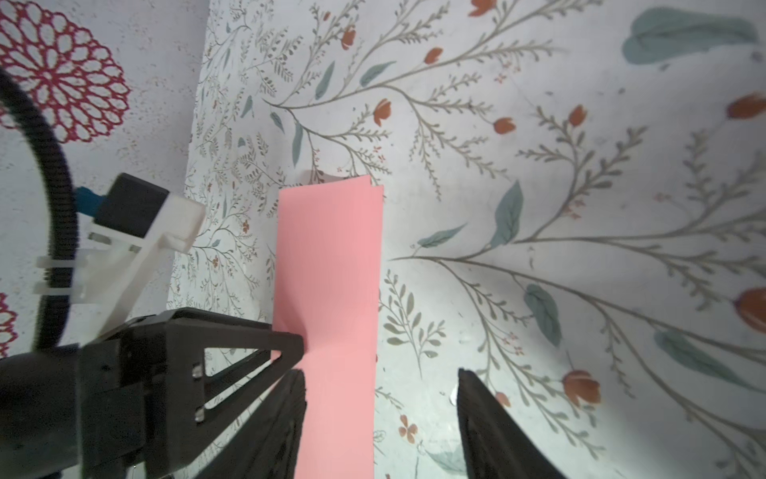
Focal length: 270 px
Fingertips: closer than 90 millimeters to the thin salmon-pink paper sheet at <331, 215>?
[a] Yes
[b] No
[b]

